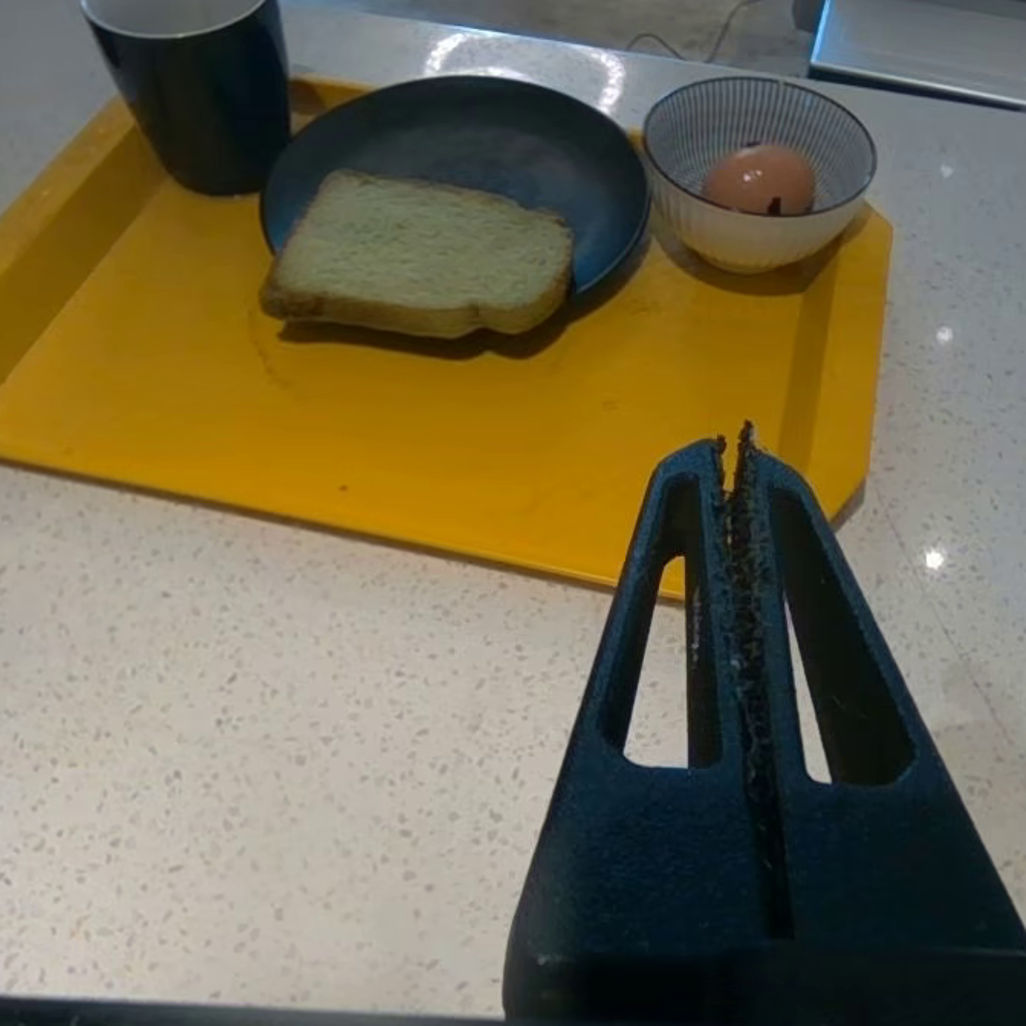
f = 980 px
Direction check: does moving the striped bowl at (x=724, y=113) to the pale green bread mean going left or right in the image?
left
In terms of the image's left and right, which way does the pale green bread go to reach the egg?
right
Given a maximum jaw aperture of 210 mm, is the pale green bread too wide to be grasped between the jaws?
nope
